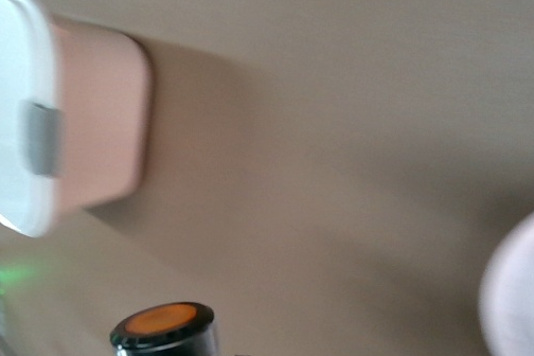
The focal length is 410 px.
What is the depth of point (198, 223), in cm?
48.0
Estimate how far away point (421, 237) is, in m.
0.327
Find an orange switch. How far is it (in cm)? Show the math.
Location: (163, 342)
Opposite edges: (114, 354), (217, 339)
Span in the image = sqrt((217 - 114)^2 + (354 - 339)^2) = 104 px
Real span: about 3.4 cm
Depth = focal length * real span / span in the image = 410 * 3.4 / 104 = 13.4 cm
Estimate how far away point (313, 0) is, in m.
0.341
